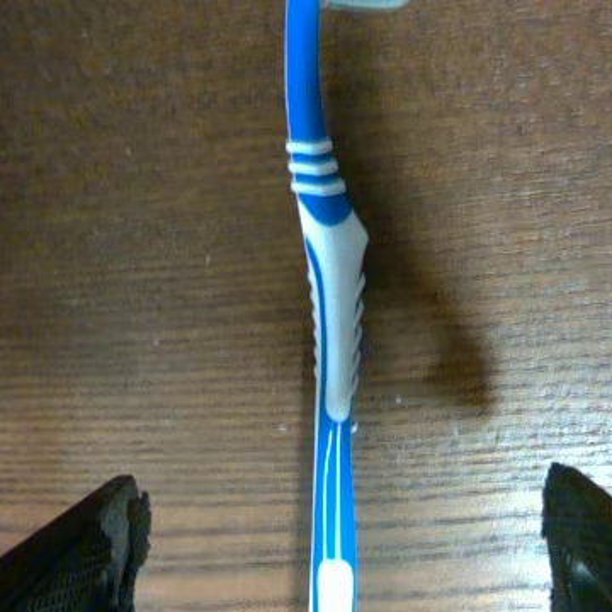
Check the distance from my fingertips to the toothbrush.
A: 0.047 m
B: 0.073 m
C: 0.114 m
A
